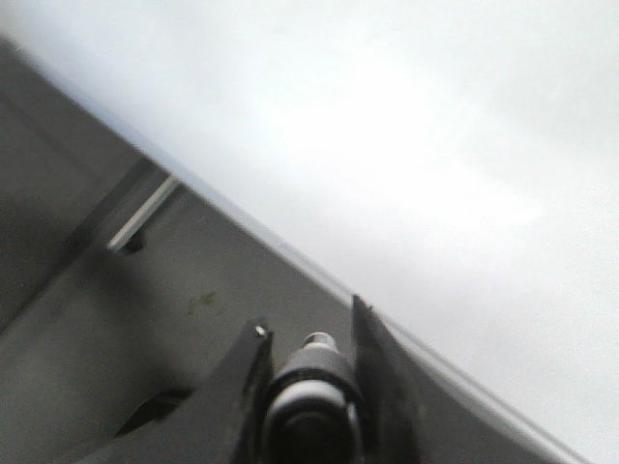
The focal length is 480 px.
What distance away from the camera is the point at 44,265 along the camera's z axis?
3.970 feet

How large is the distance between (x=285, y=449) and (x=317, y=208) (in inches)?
14.14

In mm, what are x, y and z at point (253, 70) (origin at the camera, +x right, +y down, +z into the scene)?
(-43, -123, 390)

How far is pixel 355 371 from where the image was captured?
0.089 meters

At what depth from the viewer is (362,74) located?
0.331 m

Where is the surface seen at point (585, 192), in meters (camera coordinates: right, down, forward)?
(0.160, -0.016, 0.276)

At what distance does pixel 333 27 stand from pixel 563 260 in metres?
0.215

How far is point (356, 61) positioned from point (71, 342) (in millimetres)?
1114

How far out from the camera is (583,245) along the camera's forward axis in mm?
290

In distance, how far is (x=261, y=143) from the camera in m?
0.423

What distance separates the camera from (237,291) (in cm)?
116.3

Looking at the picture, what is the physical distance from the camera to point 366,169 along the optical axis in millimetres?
364

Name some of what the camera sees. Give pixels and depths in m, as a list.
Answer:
- board [415,126]: 0.323 m

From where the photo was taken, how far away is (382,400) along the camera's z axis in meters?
0.078

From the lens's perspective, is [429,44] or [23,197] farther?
[23,197]

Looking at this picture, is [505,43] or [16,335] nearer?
[505,43]

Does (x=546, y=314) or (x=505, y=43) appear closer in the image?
(x=505, y=43)

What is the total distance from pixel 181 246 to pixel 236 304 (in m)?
0.219
